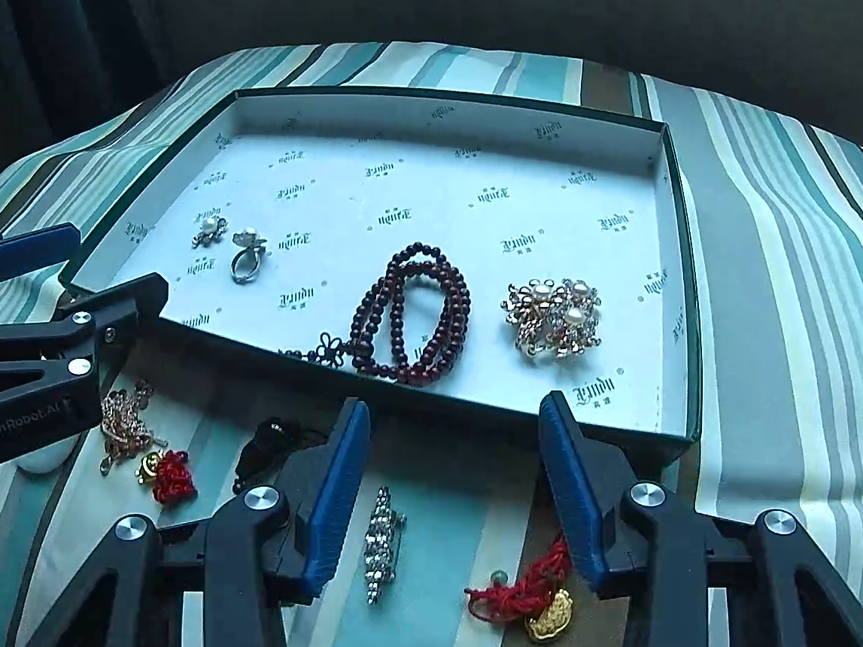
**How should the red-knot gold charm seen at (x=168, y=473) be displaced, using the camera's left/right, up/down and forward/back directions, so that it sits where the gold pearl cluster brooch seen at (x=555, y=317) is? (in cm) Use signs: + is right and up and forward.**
[+16.4, +6.5, +4.0]

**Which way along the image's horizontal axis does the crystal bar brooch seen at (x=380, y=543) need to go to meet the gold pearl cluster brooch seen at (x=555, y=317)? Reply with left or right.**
right

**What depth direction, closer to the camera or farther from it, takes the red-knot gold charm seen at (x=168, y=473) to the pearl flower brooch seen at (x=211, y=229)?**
farther

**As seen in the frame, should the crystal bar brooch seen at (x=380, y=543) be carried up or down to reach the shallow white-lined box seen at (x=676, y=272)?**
up

